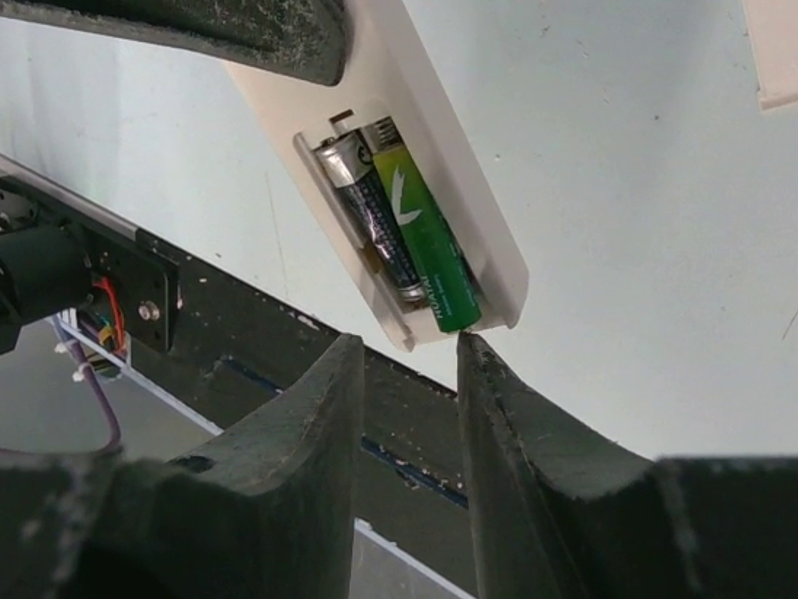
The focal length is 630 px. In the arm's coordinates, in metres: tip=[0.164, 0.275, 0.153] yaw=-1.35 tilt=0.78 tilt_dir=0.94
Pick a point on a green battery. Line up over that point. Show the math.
Green battery: pixel (436, 255)
Spot straight below the gripper: (423, 337)
Offset right in the picture ~ 0.007 m
Offset up in the picture ~ 0.024 m
Picture right, in the arm's axes = (cos(yaw), sin(yaw)) = (cos(-1.35), sin(-1.35)) = (0.219, -0.976)
Picture up, in the arm's axes = (-sin(yaw), cos(yaw)) = (0.976, 0.219)
Move = offset right * picture right + offset up * picture up = 0.007 * (0.219, -0.976) + 0.024 * (0.976, 0.219) = (0.025, -0.002) m
Target = tip + move = (0.164, 0.275) + (0.025, -0.002) = (0.189, 0.273) m
Distance to move = sqrt(0.025**2 + (-0.002)**2) = 0.025 m
Lined up to begin with (within 0.02 m)? 0.025 >= 0.02, so no
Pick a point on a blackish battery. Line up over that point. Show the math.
Blackish battery: pixel (345, 158)
Spot straight below the gripper: (423, 337)
Offset right in the picture ~ -0.012 m
Offset up in the picture ~ 0.045 m
Picture right, in the arm's axes = (cos(yaw), sin(yaw)) = (cos(-1.35), sin(-1.35)) = (0.219, -0.976)
Picture up, in the arm's axes = (-sin(yaw), cos(yaw)) = (0.976, 0.219)
Move = offset right * picture right + offset up * picture up = -0.012 * (0.219, -0.976) + 0.045 * (0.976, 0.219) = (0.041, 0.022) m
Target = tip + move = (0.164, 0.275) + (0.041, 0.022) = (0.205, 0.297) m
Distance to move = sqrt(0.041**2 + 0.022**2) = 0.047 m
Lined up to begin with (within 0.02 m)? 0.047 >= 0.02, so no
